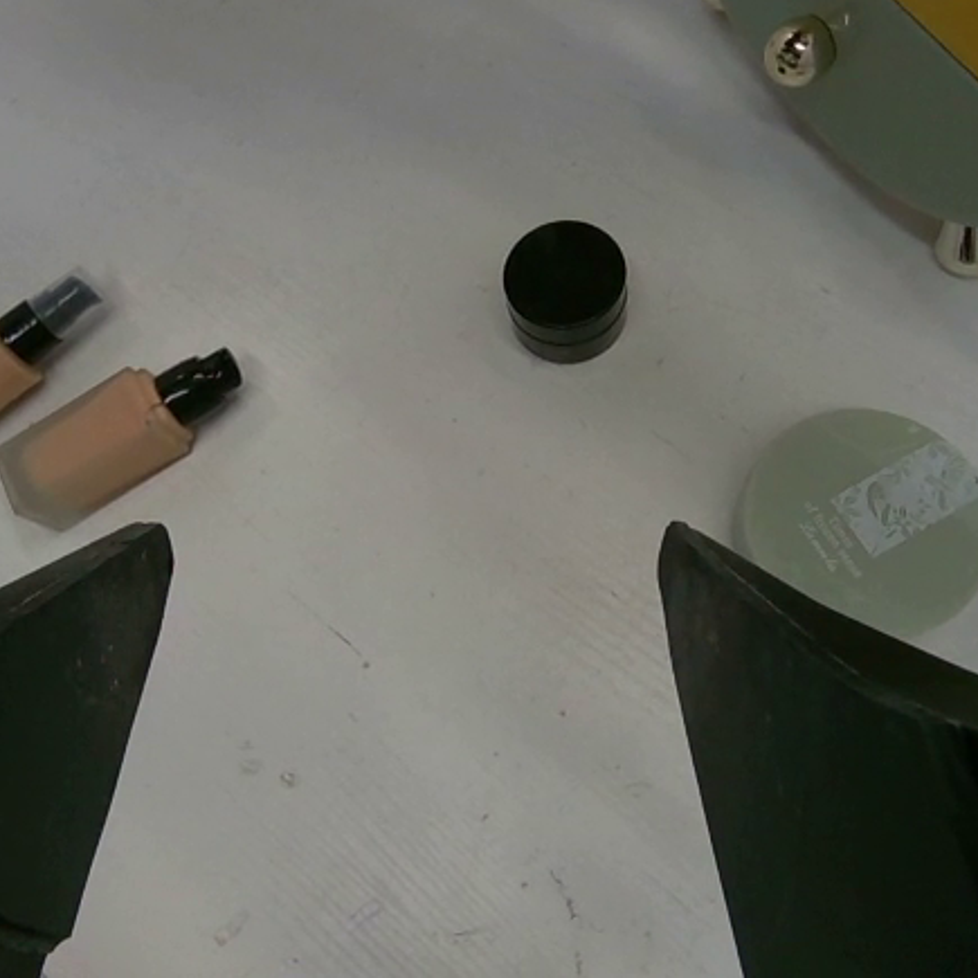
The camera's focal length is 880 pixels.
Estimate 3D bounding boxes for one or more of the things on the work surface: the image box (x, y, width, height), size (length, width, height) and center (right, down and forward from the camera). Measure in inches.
1. black object: [504, 220, 123, 144], [1.8, 1.7, 1.3], [1.2, -2.8, 13.1] in
2. black object: [155, 348, 88, 79], [1.2, 0.8, 1.1], [-4.4, -1.5, 13.7] in

